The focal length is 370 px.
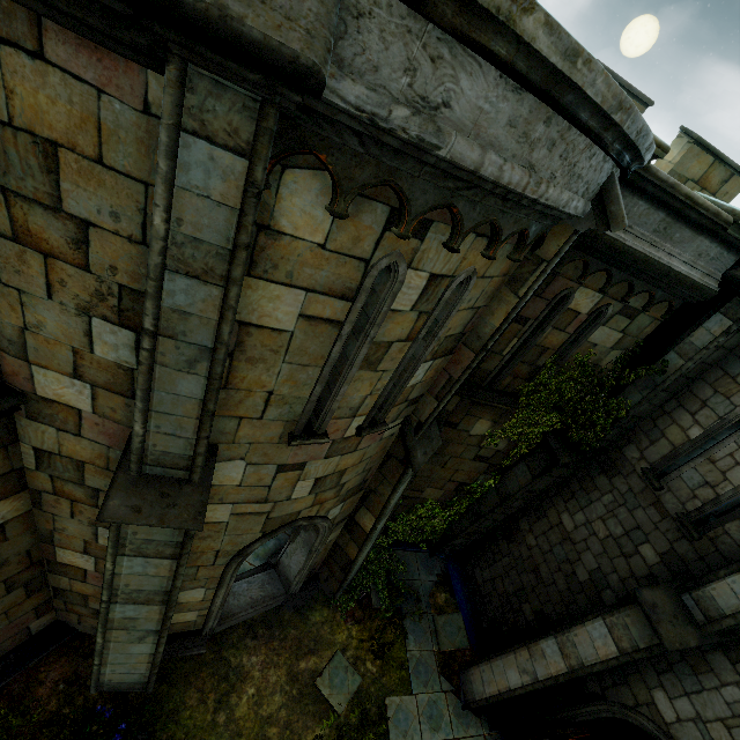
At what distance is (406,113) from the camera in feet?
7.22

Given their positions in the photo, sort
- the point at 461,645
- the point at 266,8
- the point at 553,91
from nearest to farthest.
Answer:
the point at 266,8, the point at 553,91, the point at 461,645

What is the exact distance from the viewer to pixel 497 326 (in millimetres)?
4945

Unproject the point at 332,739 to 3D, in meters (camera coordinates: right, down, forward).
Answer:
(-0.74, 7.31, 7.32)

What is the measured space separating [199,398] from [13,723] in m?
7.17

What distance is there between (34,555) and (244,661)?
482cm

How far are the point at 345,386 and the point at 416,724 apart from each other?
855 centimetres

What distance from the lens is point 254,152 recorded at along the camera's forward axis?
213 cm

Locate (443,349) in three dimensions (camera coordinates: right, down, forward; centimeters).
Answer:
(99, -27, 498)

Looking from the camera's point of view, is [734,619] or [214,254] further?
[734,619]

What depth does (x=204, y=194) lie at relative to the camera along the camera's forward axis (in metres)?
2.28

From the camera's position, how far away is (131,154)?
7.82 feet

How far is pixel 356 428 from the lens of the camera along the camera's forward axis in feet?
16.7

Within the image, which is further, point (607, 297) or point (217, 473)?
point (607, 297)

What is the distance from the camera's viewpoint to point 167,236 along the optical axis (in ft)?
7.91

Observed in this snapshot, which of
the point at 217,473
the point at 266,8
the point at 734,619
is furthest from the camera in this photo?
the point at 734,619

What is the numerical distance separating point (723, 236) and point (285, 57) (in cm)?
753

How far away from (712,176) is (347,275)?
11163 millimetres

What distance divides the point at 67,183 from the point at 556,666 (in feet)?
33.3

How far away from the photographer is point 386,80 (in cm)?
209

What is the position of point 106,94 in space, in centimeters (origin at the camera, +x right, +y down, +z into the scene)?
(-157, -164, 221)

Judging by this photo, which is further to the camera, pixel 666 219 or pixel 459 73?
pixel 666 219

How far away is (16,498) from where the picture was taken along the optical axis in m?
4.71
